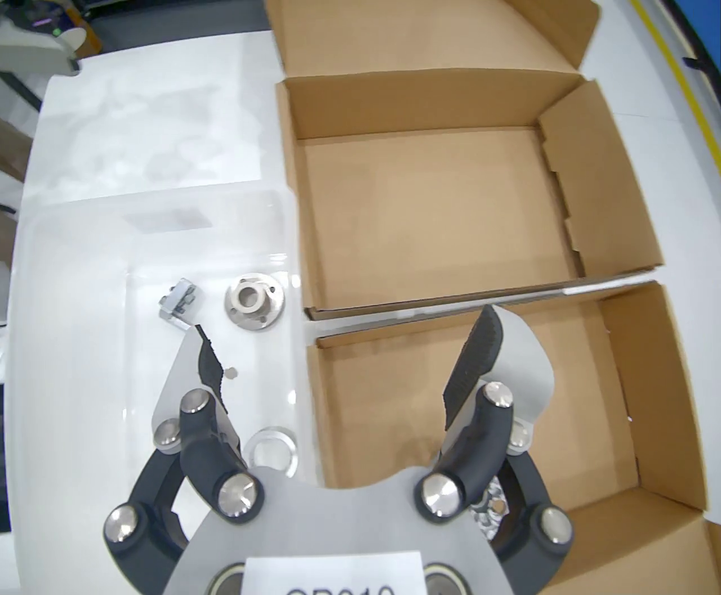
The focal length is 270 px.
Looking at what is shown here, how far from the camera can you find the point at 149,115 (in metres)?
0.299

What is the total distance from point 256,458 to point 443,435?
0.566 feet

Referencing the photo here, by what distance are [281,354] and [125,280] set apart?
174 millimetres

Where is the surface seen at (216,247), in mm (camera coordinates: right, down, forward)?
(-132, -48, 260)

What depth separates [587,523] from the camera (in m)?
0.232

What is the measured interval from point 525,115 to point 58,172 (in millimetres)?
536

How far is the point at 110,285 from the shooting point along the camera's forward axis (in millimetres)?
262

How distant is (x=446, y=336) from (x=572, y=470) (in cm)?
18.0

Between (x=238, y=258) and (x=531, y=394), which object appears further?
(x=238, y=258)

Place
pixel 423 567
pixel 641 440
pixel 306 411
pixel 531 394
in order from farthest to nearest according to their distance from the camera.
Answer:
pixel 641 440 → pixel 306 411 → pixel 531 394 → pixel 423 567

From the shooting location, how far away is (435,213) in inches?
11.32

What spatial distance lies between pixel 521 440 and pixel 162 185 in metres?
0.366

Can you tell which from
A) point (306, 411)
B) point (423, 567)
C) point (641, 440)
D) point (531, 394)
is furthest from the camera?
point (641, 440)

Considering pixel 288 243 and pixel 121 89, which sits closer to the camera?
pixel 288 243

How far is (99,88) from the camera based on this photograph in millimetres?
303

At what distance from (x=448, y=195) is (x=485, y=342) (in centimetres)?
24.7

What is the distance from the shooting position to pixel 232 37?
0.322 meters

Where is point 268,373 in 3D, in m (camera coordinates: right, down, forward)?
(-0.079, 0.073, 0.257)

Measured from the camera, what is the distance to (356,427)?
0.824ft

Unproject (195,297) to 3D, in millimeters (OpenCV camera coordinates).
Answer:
(-154, 1, 264)

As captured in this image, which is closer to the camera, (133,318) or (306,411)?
(306,411)

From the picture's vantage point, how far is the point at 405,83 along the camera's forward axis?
249mm

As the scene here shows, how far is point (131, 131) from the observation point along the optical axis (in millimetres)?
294
